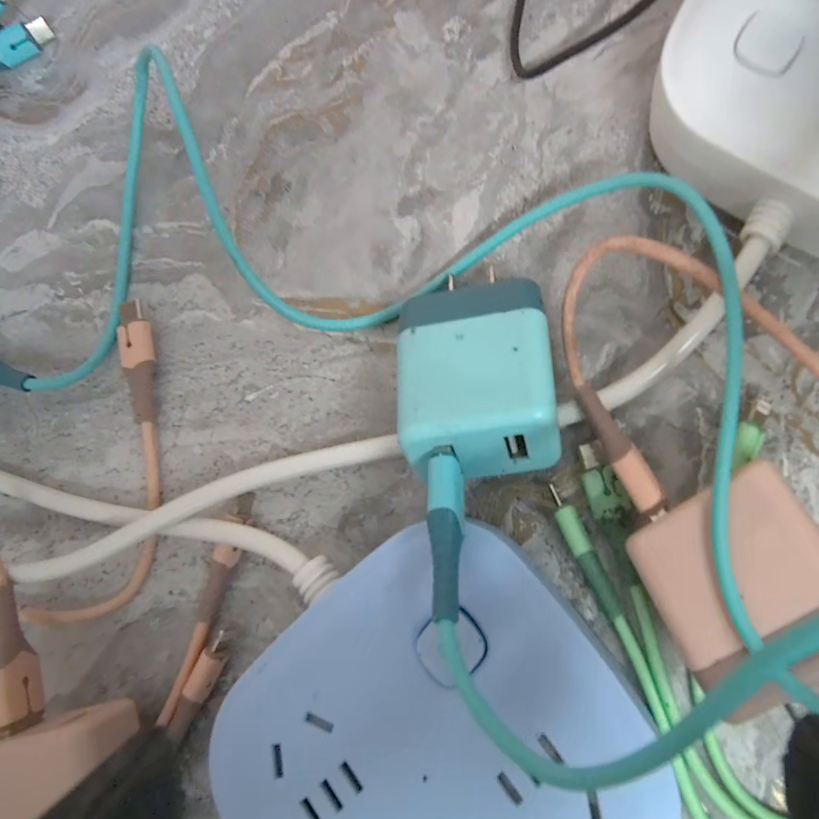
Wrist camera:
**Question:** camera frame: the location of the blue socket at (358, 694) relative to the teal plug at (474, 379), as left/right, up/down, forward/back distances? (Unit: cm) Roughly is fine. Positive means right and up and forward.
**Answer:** -3, -7, 0

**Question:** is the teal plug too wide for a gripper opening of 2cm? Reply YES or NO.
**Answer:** YES

